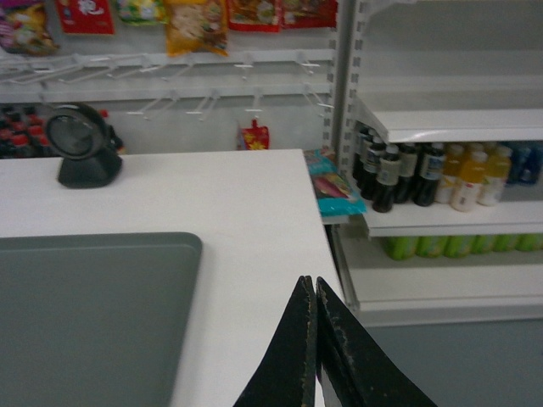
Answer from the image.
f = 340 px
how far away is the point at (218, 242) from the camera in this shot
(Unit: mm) 450 mm.
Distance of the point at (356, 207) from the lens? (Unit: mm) 900 mm.
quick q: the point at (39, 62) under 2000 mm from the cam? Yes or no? Yes.
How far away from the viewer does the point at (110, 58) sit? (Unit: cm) 95.5 cm.
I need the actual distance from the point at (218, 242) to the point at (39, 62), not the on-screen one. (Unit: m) 0.890 m.
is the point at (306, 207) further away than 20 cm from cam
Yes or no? Yes.
